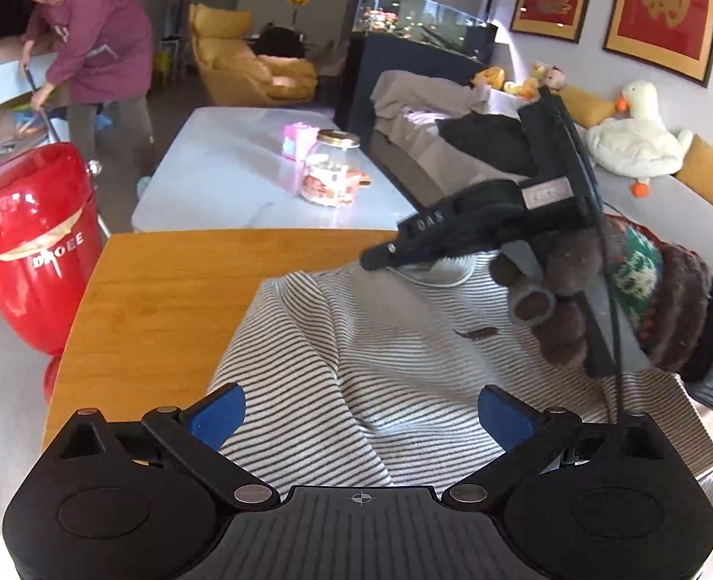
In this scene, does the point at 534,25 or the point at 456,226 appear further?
the point at 534,25

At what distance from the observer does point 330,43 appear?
4.297m

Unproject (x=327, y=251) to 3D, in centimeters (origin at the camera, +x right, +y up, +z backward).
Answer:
(-3.0, 3.9, -37.3)

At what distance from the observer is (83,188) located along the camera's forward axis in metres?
0.448

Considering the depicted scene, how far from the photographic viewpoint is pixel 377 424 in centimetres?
19.4

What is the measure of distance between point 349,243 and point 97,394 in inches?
11.36

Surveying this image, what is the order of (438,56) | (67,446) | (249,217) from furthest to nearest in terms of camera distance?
(438,56) > (249,217) > (67,446)

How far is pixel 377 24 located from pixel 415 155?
1.152 m

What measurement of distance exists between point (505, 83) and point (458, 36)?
21.86 inches

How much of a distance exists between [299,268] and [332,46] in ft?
16.812

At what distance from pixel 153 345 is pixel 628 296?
31.3 centimetres

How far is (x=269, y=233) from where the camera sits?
0.380 metres

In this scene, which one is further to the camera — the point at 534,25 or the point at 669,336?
the point at 534,25

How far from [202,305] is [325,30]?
6.092 metres

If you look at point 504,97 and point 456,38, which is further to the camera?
point 456,38

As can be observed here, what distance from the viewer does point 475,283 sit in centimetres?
30.0

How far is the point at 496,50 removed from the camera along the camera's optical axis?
7.187ft

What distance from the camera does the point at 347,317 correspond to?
25.4 cm

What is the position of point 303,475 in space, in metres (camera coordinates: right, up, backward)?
(-0.025, -0.087, -0.157)

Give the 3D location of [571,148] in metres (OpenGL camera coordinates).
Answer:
(0.117, 0.078, -0.164)

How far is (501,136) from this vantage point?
1312 millimetres

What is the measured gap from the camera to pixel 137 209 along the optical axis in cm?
59.4

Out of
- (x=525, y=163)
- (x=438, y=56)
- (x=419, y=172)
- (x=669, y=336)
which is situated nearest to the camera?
(x=669, y=336)
